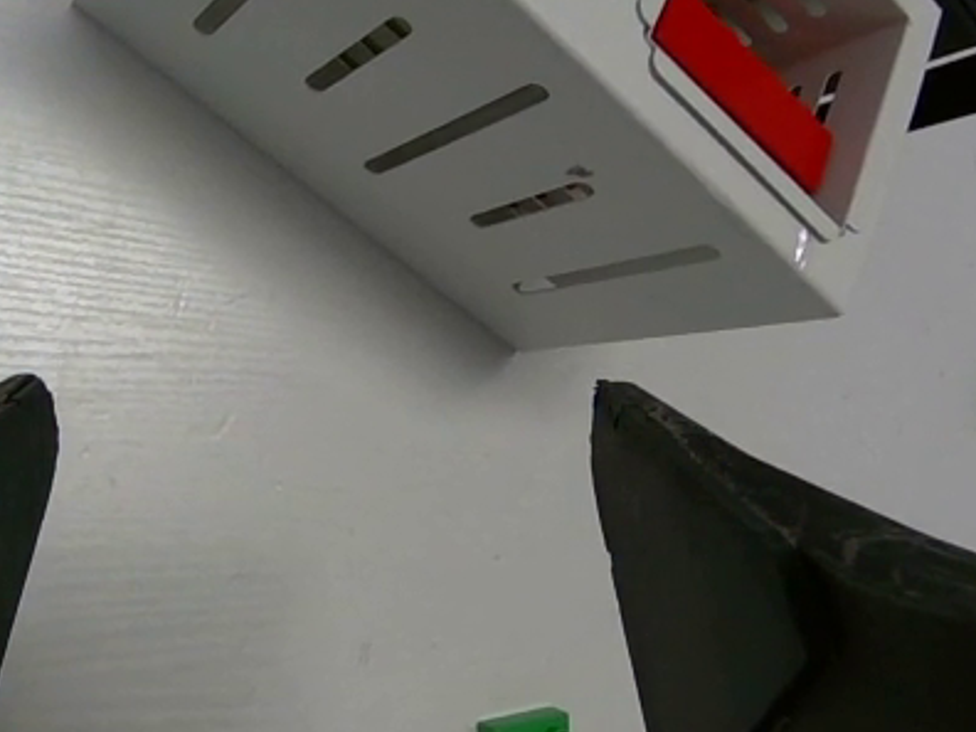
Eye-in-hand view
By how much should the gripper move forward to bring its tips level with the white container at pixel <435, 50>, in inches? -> 4.0 inches
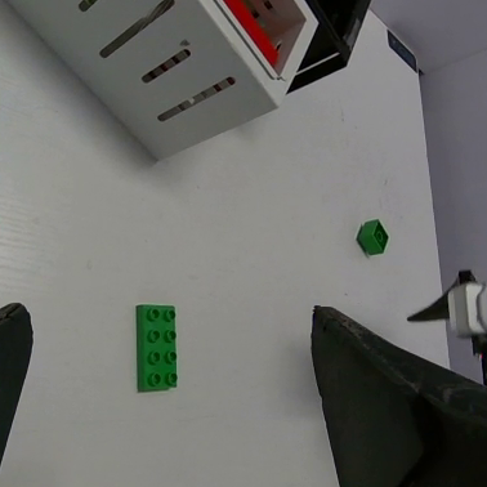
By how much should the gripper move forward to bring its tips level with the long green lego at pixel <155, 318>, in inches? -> 5.0 inches
